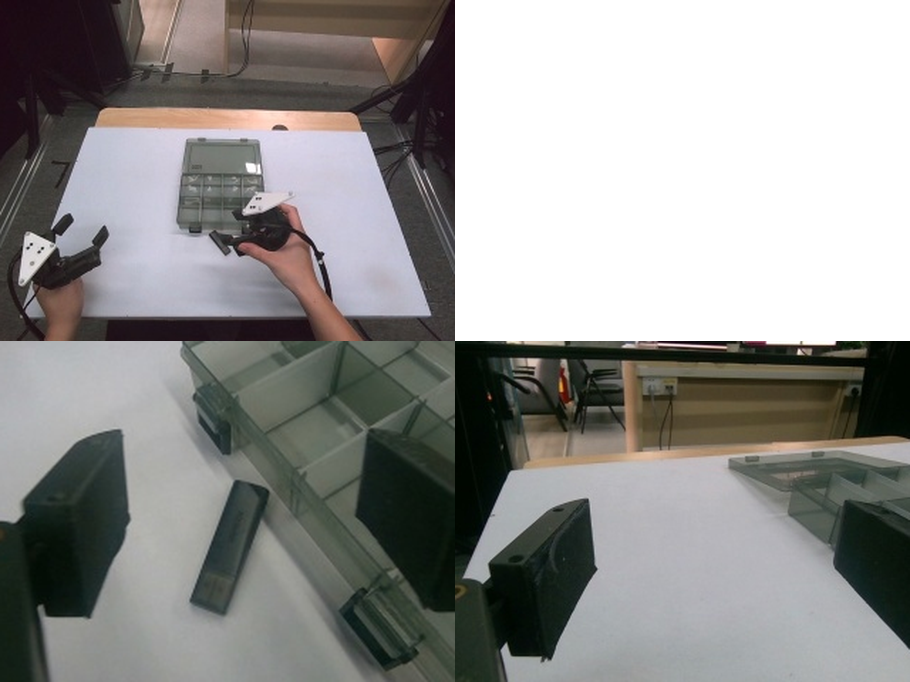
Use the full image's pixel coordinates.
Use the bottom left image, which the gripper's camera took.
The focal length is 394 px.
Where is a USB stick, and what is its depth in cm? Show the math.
Location: (231, 547)
Edge pixels: (206, 609), (253, 484)
Span in the image = sqrt((253 - 206)^2 + (609 - 484)^2) = 134 px
Actual span ≈ 6.0 cm
Distance = focal length * actual span / span in the image = 394 * 6.0 / 134 = 17.6 cm
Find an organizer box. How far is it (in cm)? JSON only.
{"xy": [340, 367], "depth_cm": 20.0}
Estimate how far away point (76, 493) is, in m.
0.074
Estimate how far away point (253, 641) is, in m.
0.161
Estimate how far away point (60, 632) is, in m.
0.171
